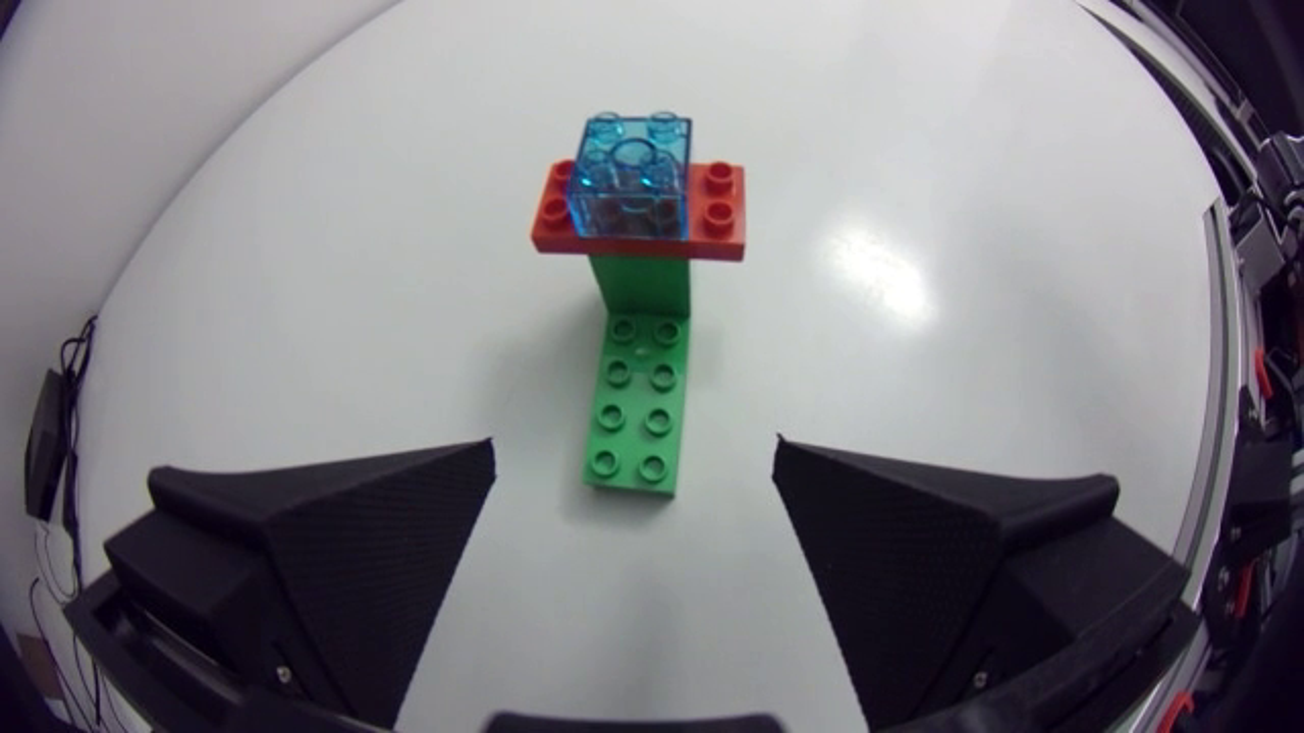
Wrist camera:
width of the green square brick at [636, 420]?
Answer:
3.0 centimetres
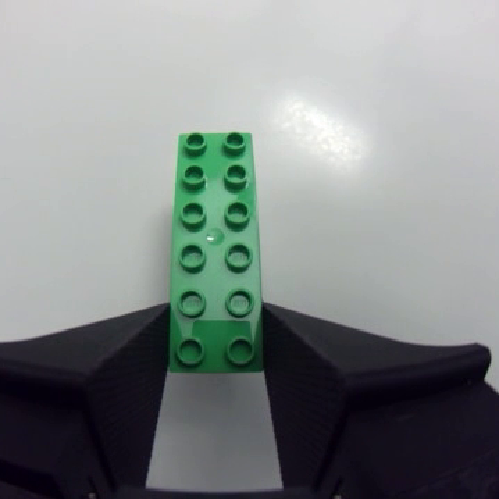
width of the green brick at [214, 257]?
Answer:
3.0 centimetres
